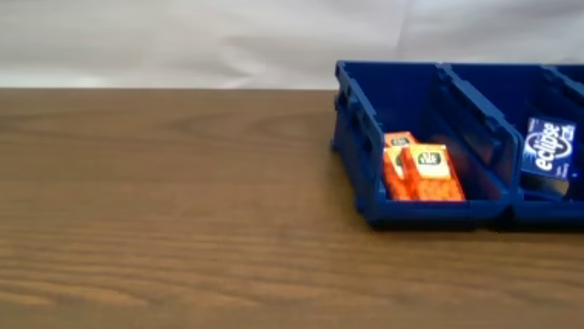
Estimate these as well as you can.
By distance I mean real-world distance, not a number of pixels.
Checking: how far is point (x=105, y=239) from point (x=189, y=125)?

0.196 m

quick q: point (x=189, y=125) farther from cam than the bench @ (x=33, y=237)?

Yes

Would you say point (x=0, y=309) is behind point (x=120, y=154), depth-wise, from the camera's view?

No

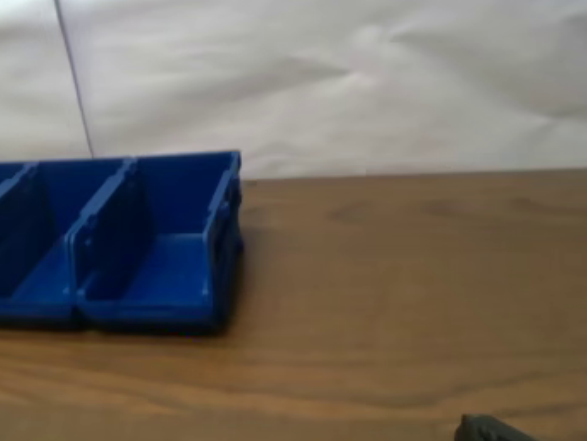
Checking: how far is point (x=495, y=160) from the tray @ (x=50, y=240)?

0.443 m

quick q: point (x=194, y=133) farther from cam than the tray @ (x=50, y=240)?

Yes

